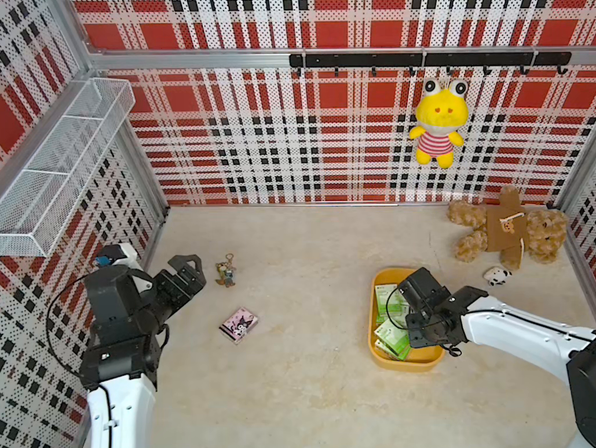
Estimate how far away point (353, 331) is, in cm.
99.4
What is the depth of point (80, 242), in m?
0.908
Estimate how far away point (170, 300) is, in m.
0.676
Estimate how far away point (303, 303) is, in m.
1.033
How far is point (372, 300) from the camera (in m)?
0.965
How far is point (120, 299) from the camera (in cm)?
55.1
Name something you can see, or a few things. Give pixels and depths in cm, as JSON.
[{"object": "pink tissue pack", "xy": [241, 322], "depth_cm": 97.2}, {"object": "small keychain charm", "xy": [226, 276], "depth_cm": 107.0}, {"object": "white wire mesh basket", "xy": [29, 216], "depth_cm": 70.4}]
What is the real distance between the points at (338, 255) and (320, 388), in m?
0.360
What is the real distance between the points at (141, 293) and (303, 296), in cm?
44.6
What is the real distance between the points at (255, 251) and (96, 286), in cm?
61.0
